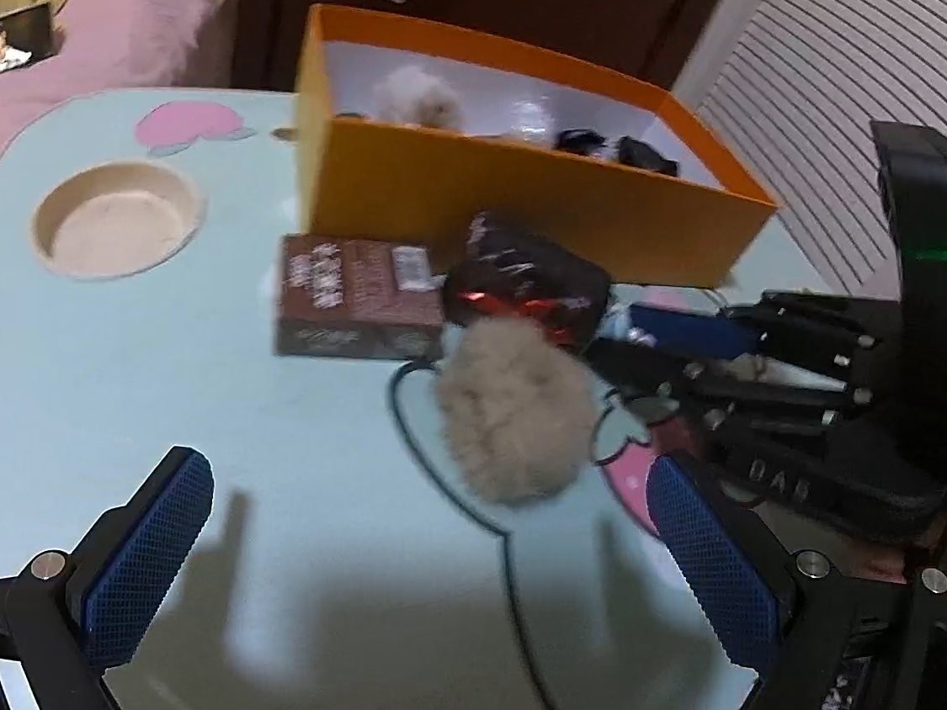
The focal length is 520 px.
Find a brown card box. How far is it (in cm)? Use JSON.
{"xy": [353, 298], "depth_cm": 16.8}
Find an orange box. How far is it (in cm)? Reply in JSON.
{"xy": [371, 180], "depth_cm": 17.2}
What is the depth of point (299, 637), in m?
0.110
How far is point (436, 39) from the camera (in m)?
0.257
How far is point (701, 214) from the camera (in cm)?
22.0
